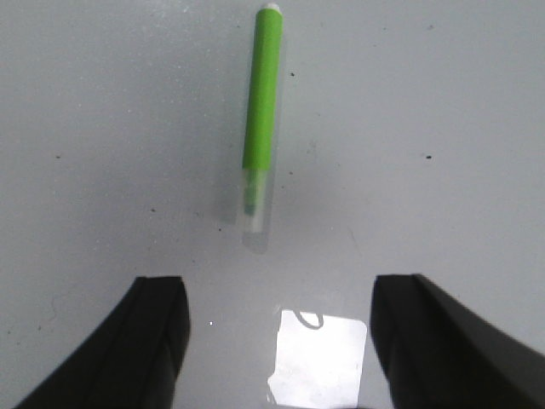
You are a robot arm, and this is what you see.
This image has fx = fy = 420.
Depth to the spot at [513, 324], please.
25.2 cm
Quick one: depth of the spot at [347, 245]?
25.1 cm
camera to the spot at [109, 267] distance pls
24.5 cm
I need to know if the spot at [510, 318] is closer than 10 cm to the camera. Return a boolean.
false
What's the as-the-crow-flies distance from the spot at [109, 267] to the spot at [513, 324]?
24.1 cm
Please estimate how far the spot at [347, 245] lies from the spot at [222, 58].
13.6 cm
